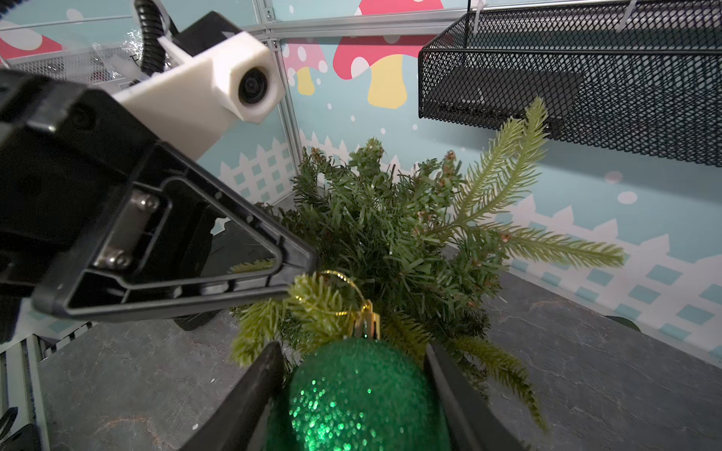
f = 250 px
In camera coordinates, the spot at (96, 113) has a depth of 86mm.
The direct distance between the spot at (96, 113) and the spot at (646, 99) works out to 372mm.
The range from the camera to the spot at (245, 112) is 144mm.
The difference in camera distance, the spot at (490, 101) minus the spot at (226, 70), is 169mm.
Of the spot at (646, 99) and the spot at (363, 114), the lower depth value goes to the spot at (646, 99).
The straight-line distance between the spot at (226, 70) and the spot at (490, 101) is 286mm.
As far as I can tell, the spot at (442, 348) is 89mm from the camera.
